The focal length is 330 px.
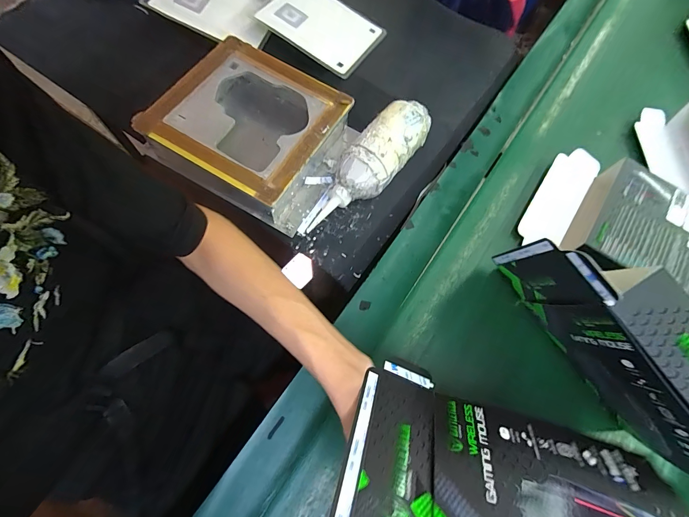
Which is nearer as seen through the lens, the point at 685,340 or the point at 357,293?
the point at 685,340

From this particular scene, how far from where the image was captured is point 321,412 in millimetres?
368

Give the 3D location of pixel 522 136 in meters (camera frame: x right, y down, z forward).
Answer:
(0.277, -0.190, 0.520)

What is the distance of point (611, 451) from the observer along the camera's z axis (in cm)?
27.3

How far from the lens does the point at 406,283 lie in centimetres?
42.5

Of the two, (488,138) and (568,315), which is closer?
(568,315)

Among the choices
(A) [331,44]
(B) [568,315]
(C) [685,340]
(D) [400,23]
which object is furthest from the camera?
(D) [400,23]

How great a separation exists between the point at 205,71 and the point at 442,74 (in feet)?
1.254

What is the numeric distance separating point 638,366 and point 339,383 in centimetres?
24.6

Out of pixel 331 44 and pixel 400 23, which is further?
pixel 400 23

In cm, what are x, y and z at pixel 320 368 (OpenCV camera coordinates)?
(-2.1, 9.9, 30.1)

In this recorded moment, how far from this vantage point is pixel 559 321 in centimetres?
35.3

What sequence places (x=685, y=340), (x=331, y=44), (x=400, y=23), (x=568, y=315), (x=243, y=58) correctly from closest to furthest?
(x=685, y=340) → (x=568, y=315) → (x=243, y=58) → (x=331, y=44) → (x=400, y=23)

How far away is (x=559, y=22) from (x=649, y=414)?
0.638 metres

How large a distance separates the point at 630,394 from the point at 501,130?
0.385 meters

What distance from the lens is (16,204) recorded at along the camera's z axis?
216 millimetres

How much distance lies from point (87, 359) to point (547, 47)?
0.829 metres

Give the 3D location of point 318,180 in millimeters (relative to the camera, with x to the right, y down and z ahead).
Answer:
(-37, -112, 478)

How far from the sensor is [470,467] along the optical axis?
0.822ft

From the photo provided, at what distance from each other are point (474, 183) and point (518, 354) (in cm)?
23.7

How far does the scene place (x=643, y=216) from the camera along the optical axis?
41.8 cm

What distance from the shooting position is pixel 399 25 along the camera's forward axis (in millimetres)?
606

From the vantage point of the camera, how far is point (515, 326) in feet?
1.435
